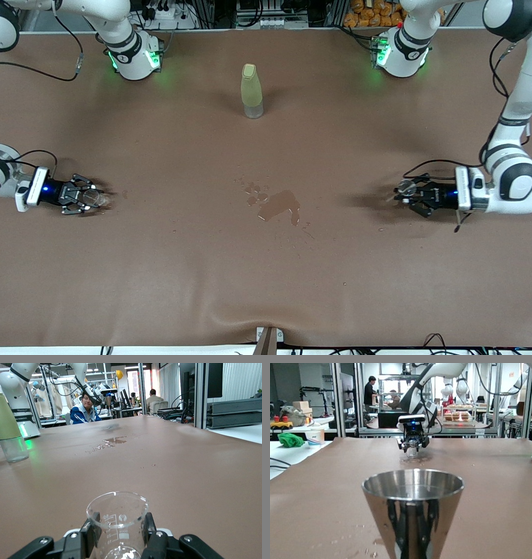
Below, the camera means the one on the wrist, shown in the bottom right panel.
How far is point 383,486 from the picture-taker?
5.00 inches

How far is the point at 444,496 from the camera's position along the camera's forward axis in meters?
0.100

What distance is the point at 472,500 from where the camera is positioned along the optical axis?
66.0 cm

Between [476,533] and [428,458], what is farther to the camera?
[428,458]

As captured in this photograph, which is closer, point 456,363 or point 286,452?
point 456,363

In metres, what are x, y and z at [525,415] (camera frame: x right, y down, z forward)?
(0.786, -0.288, 1.645)

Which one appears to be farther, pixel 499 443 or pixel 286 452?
pixel 499 443

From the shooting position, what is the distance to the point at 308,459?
1.170m

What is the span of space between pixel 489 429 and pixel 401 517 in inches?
92.64

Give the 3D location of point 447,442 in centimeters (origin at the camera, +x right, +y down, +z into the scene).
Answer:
(26.9, -10.4, 154.5)

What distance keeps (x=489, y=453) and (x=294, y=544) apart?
0.970 meters

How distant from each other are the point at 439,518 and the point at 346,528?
0.455 metres

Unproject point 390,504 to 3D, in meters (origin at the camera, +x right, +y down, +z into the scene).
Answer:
(-0.004, 0.016, 0.099)

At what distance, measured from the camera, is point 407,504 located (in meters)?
0.097

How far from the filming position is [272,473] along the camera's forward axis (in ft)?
3.204

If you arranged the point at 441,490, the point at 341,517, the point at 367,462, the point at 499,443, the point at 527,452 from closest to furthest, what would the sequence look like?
the point at 441,490 < the point at 341,517 < the point at 367,462 < the point at 527,452 < the point at 499,443

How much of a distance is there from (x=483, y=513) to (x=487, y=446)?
2.956ft

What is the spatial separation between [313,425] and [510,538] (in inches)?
94.10

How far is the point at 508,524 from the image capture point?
20.35 inches

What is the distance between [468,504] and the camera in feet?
2.082

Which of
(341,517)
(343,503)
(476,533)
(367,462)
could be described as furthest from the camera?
(367,462)

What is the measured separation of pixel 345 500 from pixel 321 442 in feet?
3.020

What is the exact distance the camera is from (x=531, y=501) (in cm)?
63.5
